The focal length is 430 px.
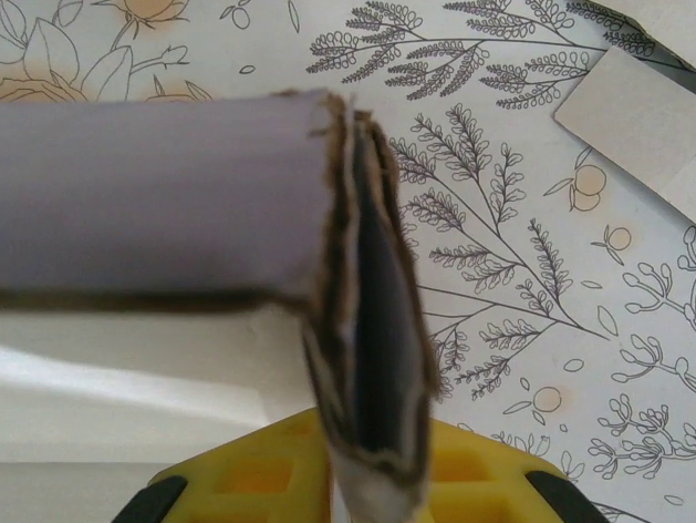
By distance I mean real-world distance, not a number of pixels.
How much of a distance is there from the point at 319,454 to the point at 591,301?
0.339 ft

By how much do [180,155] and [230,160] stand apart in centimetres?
1.4

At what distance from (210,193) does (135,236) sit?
23 mm

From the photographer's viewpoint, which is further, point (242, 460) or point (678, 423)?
point (678, 423)

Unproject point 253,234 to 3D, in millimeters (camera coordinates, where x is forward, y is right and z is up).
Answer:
(115, -25, 7)

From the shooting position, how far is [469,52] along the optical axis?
4.73 inches

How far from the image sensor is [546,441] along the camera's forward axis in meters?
0.140

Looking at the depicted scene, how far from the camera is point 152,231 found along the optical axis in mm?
116

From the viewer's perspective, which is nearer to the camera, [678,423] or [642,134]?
[642,134]

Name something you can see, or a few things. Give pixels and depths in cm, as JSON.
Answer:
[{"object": "box wall", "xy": [157, 197], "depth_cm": 11.7}]

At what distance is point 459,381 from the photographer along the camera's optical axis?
13.7 centimetres

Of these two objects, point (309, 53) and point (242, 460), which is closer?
point (242, 460)

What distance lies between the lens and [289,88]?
0.122 metres

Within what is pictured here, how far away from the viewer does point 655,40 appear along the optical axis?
0.107m

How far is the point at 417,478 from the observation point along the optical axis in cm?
6.4

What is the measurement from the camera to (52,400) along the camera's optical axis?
139 millimetres

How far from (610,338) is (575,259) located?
0.093ft

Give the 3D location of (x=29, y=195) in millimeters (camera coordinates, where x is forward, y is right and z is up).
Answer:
(117, -87, 18)
